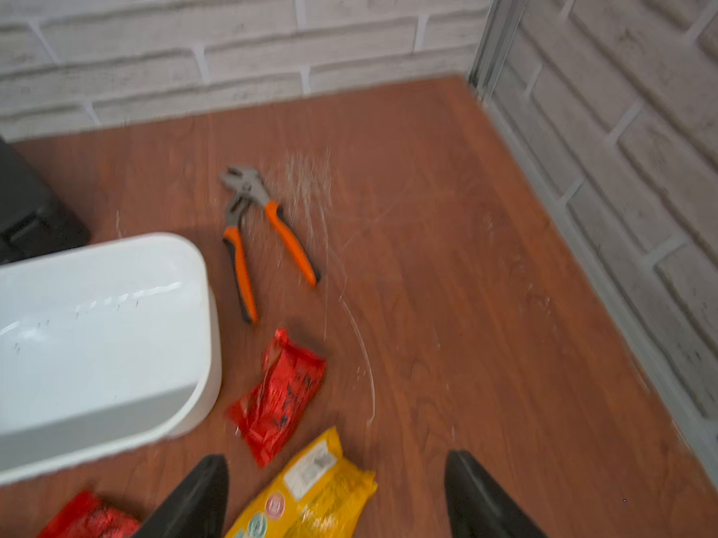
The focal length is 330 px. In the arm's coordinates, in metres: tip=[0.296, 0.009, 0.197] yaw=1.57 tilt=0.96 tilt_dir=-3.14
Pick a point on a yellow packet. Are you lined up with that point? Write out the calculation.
Yellow packet: pixel (296, 524)
Spot straight below the gripper: (341, 475)
Gap right in the image: about -0.032 m
Gap up in the image: about -0.029 m
Image right, in the arm's axes = (cos(yaw), sin(yaw)) = (cos(1.57), sin(1.57)) = (0.001, 1.000)
Image up, in the arm's axes = (-sin(yaw), cos(yaw)) = (-1.000, 0.001)
Move = gap right * image right + gap up * image up = -0.032 * (0.001, 1.000) + (-0.029) * (-1.000, 0.001) = (0.029, -0.032) m
Goal = tip + move = (0.296, 0.009) + (0.029, -0.032) = (0.325, -0.023) m
Length of the move = sqrt(0.029^2 + (-0.032)^2) = 0.043 m
Lined up (within 0.02 m)? 0.043 >= 0.02, so no
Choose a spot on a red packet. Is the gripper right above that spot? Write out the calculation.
Red packet: pixel (267, 410)
Spot straight below the gripper: (341, 475)
Gap right in the image: about -0.061 m
Gap up in the image: about 0.043 m
Image right, in the arm's axes = (cos(yaw), sin(yaw)) = (cos(1.57), sin(1.57)) = (0.001, 1.000)
Image up, in the arm's axes = (-sin(yaw), cos(yaw)) = (-1.000, 0.001)
Move = gap right * image right + gap up * image up = -0.061 * (0.001, 1.000) + 0.043 * (-1.000, 0.001) = (-0.043, -0.061) m
Goal = tip + move = (0.296, 0.009) + (-0.043, -0.061) = (0.253, -0.052) m
Length of the move = sqrt((-0.043)^2 + (-0.061)^2) = 0.075 m
Lined up (within 0.02 m)? 0.075 >= 0.02, so no
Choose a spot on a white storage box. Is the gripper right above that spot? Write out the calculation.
White storage box: pixel (52, 361)
Spot straight below the gripper: (341, 475)
Gap right in the image: about -0.271 m
Gap up in the image: about 0.085 m
Image right, in the arm's axes = (cos(yaw), sin(yaw)) = (cos(1.57), sin(1.57)) = (0.001, 1.000)
Image up, in the arm's axes = (-sin(yaw), cos(yaw)) = (-1.000, 0.001)
Move = gap right * image right + gap up * image up = -0.271 * (0.001, 1.000) + 0.085 * (-1.000, 0.001) = (-0.085, -0.271) m
Goal = tip + move = (0.296, 0.009) + (-0.085, -0.271) = (0.211, -0.262) m
Length of the move = sqrt((-0.085)^2 + (-0.271)^2) = 0.284 m
Lined up (within 0.02 m)? 0.284 >= 0.02, so no
